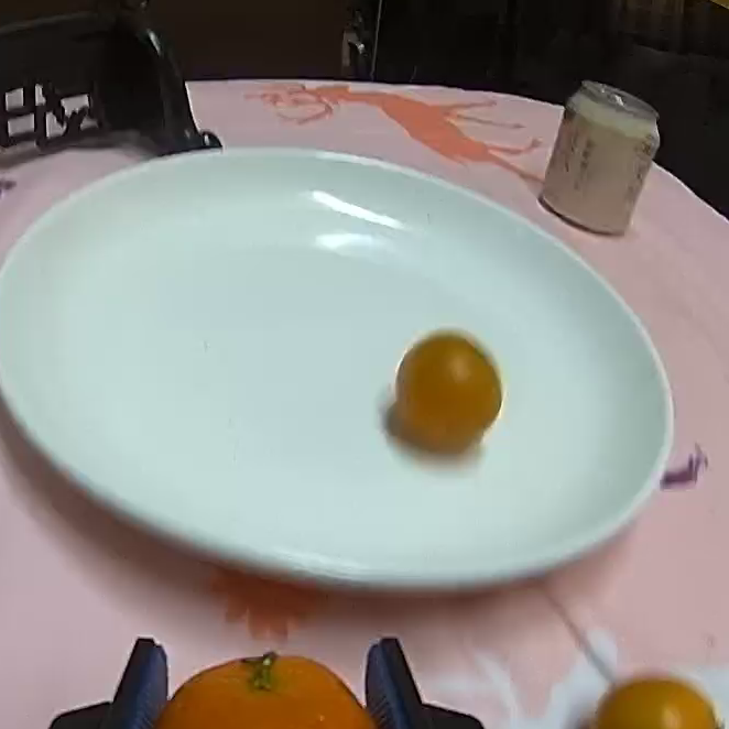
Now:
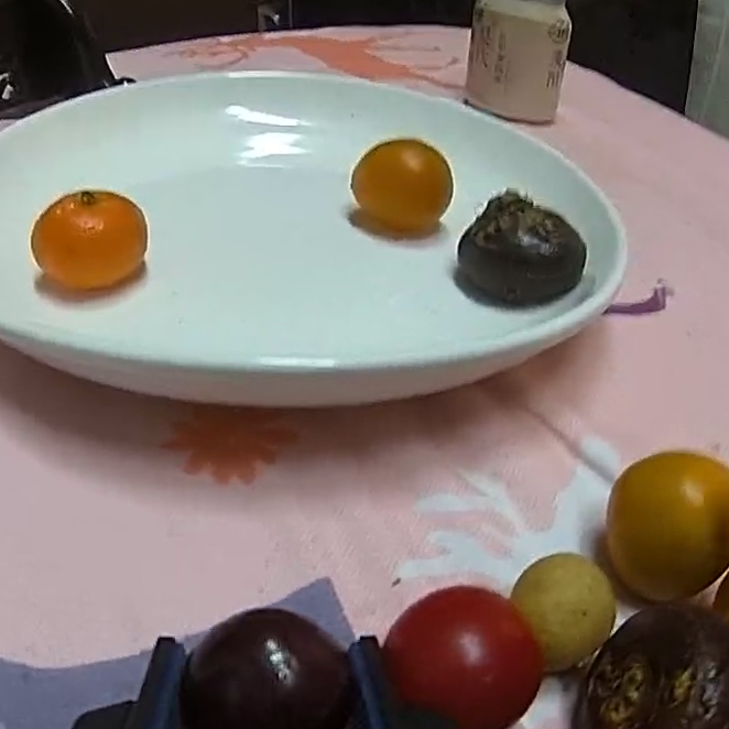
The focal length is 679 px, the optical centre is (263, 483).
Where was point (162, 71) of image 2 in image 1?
[243, 127]
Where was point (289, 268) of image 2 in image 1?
[346, 403]
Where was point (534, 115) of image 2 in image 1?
[605, 225]
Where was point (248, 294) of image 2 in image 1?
[303, 430]
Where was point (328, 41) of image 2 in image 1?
[413, 102]
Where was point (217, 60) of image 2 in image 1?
[300, 110]
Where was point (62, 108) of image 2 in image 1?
[140, 173]
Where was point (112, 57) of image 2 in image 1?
[194, 91]
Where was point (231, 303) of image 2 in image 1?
[287, 439]
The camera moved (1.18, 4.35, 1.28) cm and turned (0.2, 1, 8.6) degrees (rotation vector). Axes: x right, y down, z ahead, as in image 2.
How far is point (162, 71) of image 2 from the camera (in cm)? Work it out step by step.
Match in image 1: (243, 127)
Lens distortion: too large to triangulate
Estimated depth: about 42.3 cm
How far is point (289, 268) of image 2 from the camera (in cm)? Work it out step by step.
Match in image 1: (346, 403)
Lens distortion: too large to triangulate
Estimated depth: about 22.9 cm
